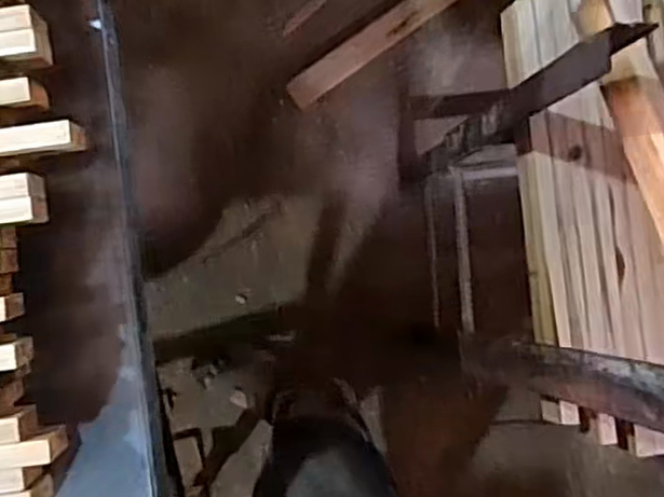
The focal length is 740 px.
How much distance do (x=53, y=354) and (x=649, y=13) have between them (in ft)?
2.314

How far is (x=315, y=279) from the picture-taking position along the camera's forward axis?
1.302 m

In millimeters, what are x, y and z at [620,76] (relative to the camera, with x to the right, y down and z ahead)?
(247, -154, 706)

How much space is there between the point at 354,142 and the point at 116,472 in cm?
78.1

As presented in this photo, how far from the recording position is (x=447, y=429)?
4.351 feet

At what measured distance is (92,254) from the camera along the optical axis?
2.042ft

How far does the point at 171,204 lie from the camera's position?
1.312 meters

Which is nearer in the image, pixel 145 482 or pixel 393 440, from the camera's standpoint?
pixel 145 482

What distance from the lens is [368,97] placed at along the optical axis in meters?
1.286

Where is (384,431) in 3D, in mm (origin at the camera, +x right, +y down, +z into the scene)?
(80, 309, 1313)

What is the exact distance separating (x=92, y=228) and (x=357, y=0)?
32.81 inches

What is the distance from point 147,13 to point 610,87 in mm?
842

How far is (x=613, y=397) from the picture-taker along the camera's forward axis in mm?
634

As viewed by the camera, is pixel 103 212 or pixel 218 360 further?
pixel 218 360

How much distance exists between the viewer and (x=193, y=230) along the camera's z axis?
1.328 meters

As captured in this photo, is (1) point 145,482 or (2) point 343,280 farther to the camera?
(2) point 343,280

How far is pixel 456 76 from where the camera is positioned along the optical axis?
1.368 metres

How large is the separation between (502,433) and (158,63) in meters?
0.868

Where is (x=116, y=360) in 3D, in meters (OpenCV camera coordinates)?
(-0.191, 0.099, 0.635)

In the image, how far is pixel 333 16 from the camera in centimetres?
130.8

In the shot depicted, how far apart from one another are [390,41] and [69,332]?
854 mm
